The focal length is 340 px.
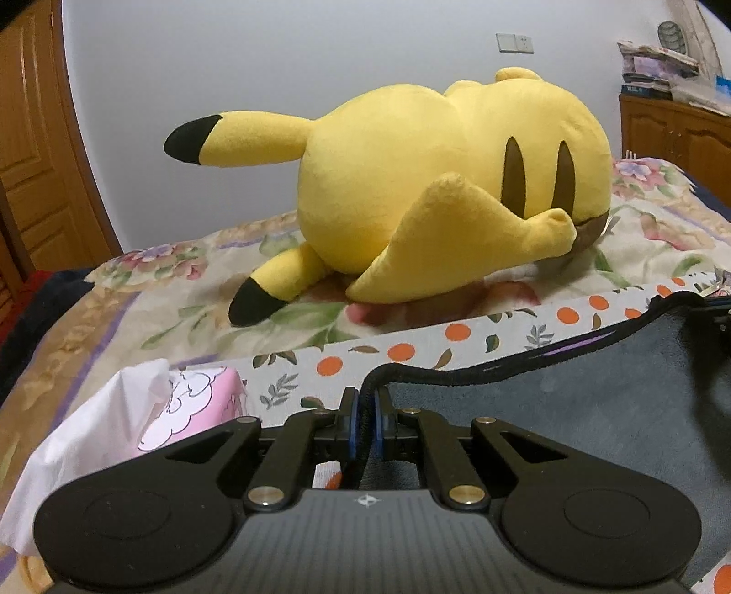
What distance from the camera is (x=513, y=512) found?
52 millimetres

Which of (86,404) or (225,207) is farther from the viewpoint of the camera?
(225,207)

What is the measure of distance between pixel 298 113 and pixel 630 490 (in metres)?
1.403

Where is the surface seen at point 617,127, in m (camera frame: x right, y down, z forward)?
(1.234, -0.939, 1.148)

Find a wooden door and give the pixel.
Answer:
(32, 160)

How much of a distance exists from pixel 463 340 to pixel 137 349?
1.241 ft

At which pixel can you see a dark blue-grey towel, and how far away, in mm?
(571,411), 170 mm

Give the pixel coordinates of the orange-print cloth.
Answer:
(411,352)

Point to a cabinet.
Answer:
(676,133)

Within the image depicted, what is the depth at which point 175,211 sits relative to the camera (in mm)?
1298

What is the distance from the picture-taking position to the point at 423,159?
0.278 metres

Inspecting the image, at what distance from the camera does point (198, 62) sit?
946mm

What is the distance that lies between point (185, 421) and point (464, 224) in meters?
0.222

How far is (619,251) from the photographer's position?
1.158 feet

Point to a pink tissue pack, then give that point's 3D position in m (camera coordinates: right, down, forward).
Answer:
(183, 411), at (-0.100, 0.052, 0.160)

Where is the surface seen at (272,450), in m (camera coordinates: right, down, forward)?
(-0.024, 0.033, 0.077)

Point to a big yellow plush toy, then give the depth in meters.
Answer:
[439, 183], 0.219 meters

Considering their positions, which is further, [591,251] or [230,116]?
[591,251]

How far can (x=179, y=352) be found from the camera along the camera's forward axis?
351mm

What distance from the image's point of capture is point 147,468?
0.060m

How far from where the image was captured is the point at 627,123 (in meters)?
1.094

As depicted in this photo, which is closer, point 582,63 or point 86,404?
point 86,404

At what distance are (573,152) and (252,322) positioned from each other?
0.396 metres
